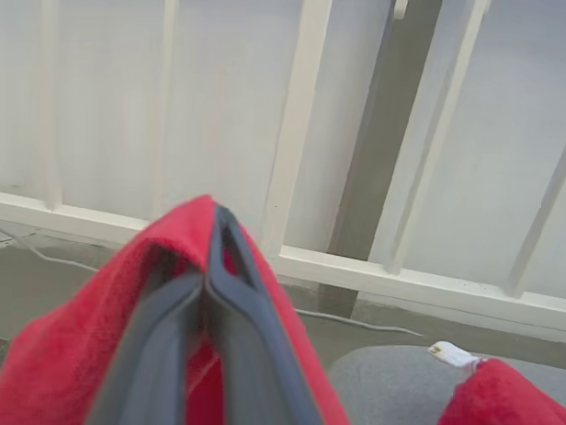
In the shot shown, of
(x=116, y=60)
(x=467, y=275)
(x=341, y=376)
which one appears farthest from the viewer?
(x=467, y=275)

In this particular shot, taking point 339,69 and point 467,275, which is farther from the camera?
point 467,275

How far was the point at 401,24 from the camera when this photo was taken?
821mm

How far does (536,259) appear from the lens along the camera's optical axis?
31.17 inches

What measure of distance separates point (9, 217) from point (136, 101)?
363mm

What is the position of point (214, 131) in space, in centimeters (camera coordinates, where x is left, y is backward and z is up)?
(14.7, -96.7, 17.6)

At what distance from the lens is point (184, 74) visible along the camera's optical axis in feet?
2.998

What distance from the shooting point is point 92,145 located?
3.208ft

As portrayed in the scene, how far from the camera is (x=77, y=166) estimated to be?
999 millimetres

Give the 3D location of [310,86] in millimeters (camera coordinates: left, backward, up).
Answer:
(-39, -677, 186)

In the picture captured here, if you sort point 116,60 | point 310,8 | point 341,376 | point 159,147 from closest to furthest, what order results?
point 341,376, point 310,8, point 159,147, point 116,60

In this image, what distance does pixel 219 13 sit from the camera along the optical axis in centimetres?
86.9

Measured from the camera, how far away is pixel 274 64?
0.912 m

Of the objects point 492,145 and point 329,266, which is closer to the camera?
point 329,266

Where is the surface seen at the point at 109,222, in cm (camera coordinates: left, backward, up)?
(30.7, -76.6, -2.0)

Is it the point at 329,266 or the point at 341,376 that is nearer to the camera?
the point at 341,376

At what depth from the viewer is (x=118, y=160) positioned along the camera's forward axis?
993 mm

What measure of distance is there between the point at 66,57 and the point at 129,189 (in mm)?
331

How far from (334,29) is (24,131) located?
72.1 centimetres

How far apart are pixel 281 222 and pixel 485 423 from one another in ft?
1.604

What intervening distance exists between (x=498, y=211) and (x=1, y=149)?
1121 millimetres

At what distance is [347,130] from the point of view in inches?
38.74

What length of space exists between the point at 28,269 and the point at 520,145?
103.8 cm
